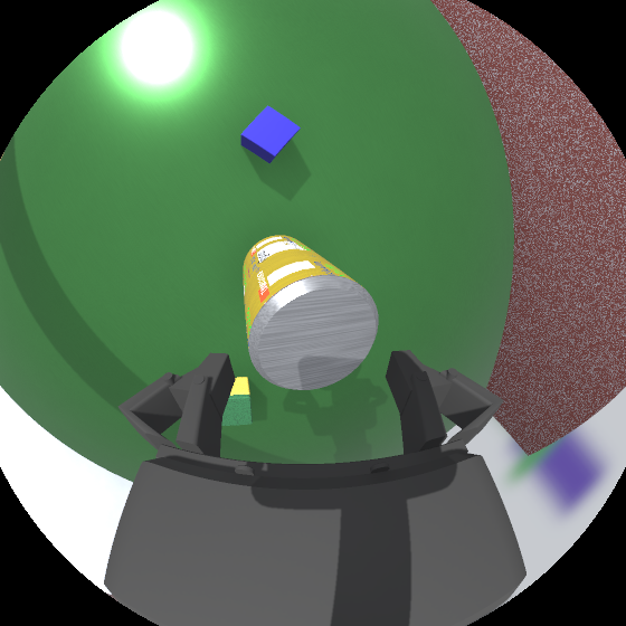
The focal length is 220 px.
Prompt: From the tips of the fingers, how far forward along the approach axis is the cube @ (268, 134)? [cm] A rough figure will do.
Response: ~9cm

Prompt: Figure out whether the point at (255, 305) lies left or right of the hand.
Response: left

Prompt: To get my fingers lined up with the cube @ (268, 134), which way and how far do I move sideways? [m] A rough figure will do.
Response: 0.03m left

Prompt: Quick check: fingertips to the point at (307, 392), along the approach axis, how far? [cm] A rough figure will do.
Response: ~14cm

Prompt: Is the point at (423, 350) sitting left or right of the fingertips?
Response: right

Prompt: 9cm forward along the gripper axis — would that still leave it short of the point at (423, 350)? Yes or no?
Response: yes

